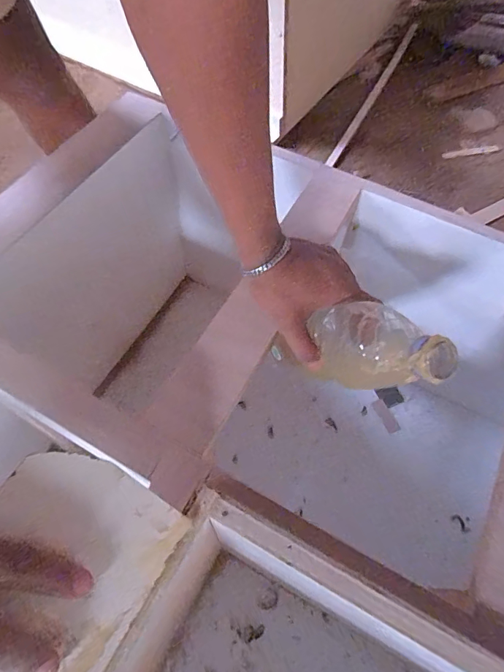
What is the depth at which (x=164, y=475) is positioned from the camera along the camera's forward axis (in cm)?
33.8

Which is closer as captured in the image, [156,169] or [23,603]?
[23,603]

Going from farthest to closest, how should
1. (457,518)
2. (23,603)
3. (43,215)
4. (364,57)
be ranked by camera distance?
(364,57)
(457,518)
(43,215)
(23,603)

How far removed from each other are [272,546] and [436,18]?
2.014 m

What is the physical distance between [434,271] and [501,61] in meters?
1.373

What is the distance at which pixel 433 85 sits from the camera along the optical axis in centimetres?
141.9

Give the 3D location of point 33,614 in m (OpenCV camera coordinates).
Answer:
(-0.117, 0.150, 0.228)

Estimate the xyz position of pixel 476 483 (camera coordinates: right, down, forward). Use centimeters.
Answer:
(36.4, 23.8, 68.8)

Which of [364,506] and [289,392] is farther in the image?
[289,392]

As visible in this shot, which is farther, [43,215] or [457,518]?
[457,518]

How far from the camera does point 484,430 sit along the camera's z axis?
0.705 metres

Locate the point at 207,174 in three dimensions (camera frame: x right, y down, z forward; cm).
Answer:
(-3.6, -13.0, 34.2)

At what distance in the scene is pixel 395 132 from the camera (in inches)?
61.13

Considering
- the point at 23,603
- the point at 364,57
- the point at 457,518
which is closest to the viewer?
the point at 23,603

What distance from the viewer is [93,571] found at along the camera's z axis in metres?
0.257

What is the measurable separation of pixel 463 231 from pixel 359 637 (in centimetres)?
55.1

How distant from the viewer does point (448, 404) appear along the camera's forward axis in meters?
0.742

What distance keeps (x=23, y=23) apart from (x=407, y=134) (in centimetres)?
133.1

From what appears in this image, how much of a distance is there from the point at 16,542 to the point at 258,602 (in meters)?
0.480

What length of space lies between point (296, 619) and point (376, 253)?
20.59 inches

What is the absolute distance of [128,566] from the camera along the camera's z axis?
10.65 inches

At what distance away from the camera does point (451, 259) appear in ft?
1.727

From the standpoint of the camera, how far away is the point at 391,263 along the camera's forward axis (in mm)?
587
